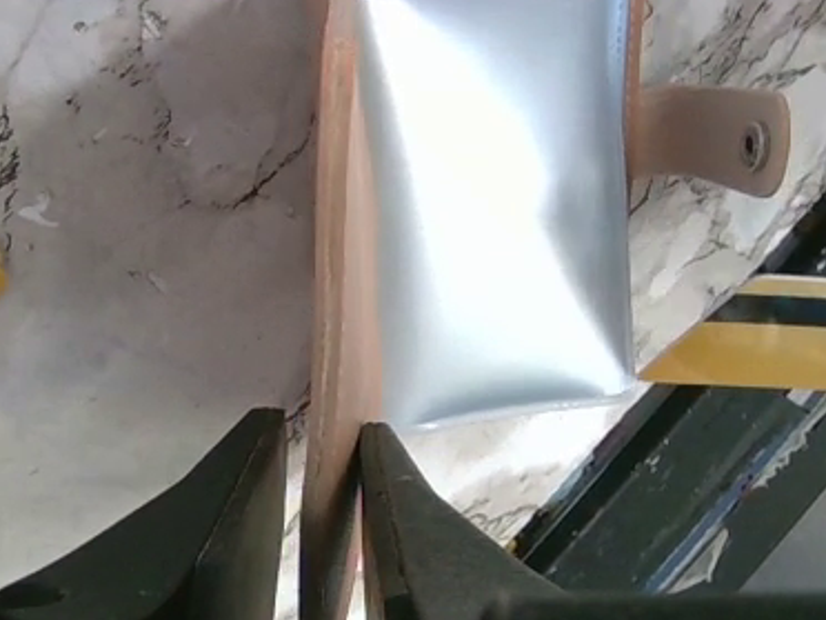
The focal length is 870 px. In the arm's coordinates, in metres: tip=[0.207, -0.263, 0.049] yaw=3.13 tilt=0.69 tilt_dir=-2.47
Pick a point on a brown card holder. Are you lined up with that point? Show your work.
Brown card holder: at (718, 134)
Going straight down, the gripper lands at: (226, 359)
Offset right in the image ≈ 0.091 m
Offset up in the image ≈ 0.042 m
Image right, in the arm's axes = (cos(yaw), sin(yaw)) = (cos(3.13), sin(3.13)) = (-1.000, 0.012)
Image up, in the arm's axes = (-sin(yaw), cos(yaw)) = (-0.012, -1.000)
Move = offset right × image right + offset up × image up = 0.091 × (-1.000, 0.012) + 0.042 × (-0.012, -1.000) = (-0.092, -0.041) m
New position = tip + move = (0.207, -0.263) + (-0.092, -0.041) = (0.115, -0.304) m
Length of the move = √((-0.092)² + (-0.041)²) = 0.101 m
Lined up (within 0.02 m)? 0.101 ≥ 0.02, so no
